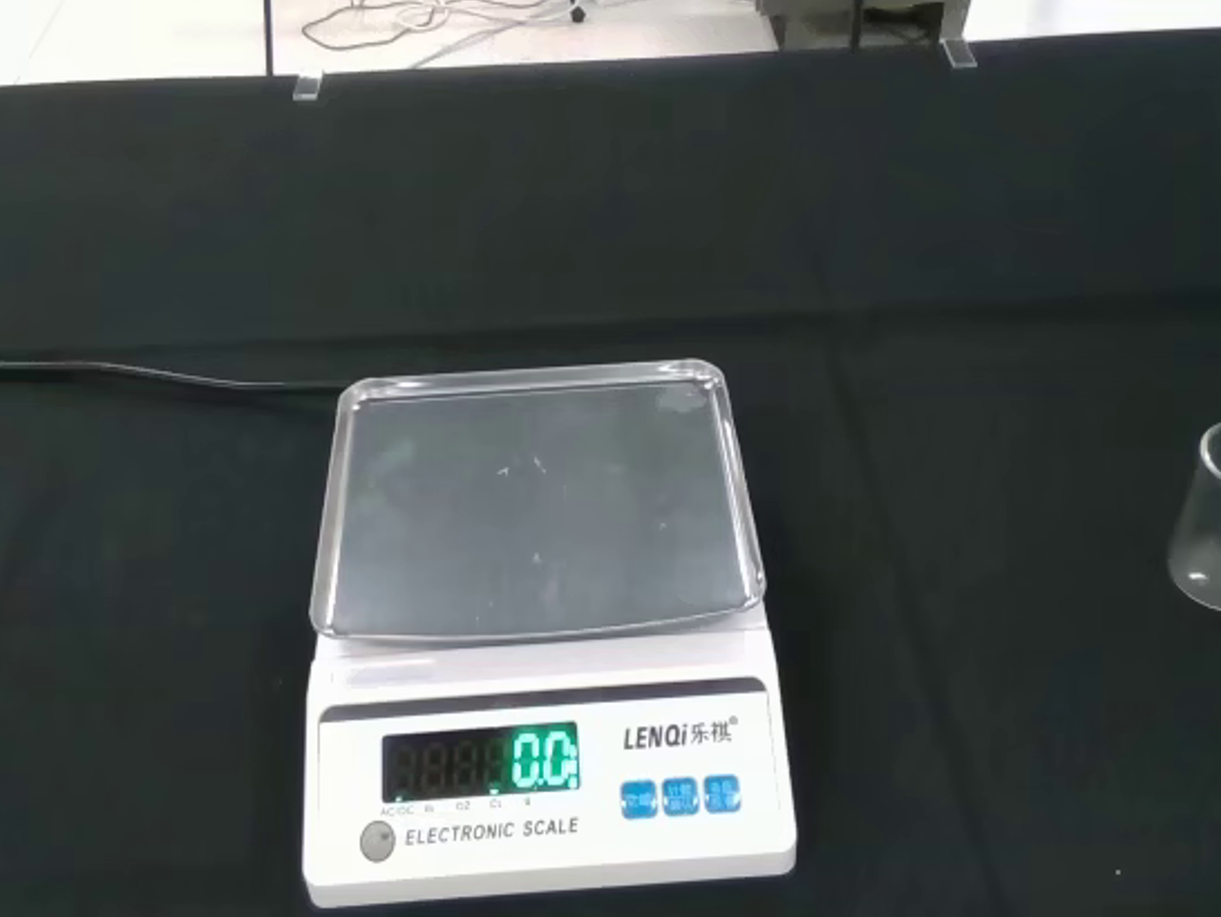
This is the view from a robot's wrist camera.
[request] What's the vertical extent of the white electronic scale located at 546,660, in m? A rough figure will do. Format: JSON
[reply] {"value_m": 0.07}
